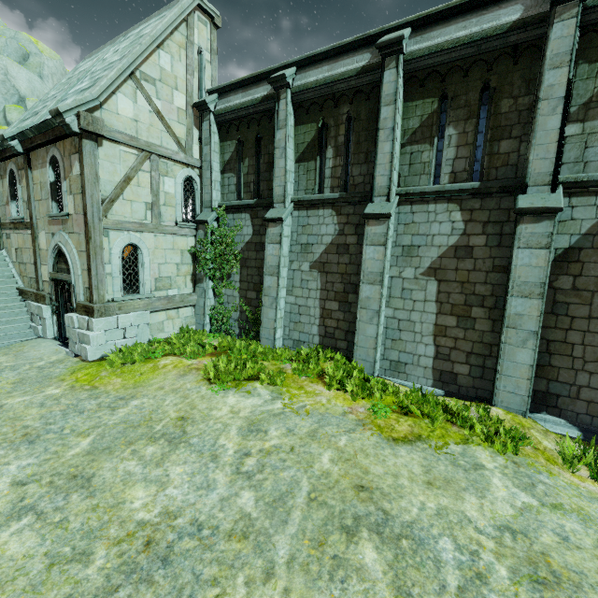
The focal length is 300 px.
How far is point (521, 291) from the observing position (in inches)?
278

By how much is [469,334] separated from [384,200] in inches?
176

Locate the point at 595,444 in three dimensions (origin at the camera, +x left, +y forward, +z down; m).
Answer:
(-6.57, 6.62, 3.22)

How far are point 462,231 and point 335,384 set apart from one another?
5.36 metres

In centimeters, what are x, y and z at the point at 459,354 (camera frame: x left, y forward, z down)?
(-440, 822, 153)

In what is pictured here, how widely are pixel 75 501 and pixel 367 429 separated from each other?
504 centimetres

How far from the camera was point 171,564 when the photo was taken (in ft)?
12.0

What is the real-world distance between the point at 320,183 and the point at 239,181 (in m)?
3.72

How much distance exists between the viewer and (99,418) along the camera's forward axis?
6754 millimetres

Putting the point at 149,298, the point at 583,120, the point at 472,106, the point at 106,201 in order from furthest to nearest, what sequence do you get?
1. the point at 149,298
2. the point at 106,201
3. the point at 472,106
4. the point at 583,120

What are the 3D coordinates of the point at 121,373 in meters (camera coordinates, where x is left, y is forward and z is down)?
(5.31, 8.92, 2.22)

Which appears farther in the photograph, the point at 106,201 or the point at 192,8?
the point at 192,8

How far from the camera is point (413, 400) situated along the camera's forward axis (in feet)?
23.1

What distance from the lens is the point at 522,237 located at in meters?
7.01

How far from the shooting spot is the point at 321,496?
4.42m

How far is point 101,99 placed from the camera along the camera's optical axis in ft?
30.0

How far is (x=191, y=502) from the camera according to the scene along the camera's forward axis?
4547 millimetres

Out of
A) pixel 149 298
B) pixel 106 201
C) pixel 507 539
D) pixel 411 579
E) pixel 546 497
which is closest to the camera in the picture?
pixel 411 579

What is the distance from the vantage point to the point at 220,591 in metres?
3.32

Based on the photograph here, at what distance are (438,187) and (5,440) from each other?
11.5 metres

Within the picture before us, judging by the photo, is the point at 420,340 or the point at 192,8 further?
the point at 192,8

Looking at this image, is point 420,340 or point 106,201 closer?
point 420,340

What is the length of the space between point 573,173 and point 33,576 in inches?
466
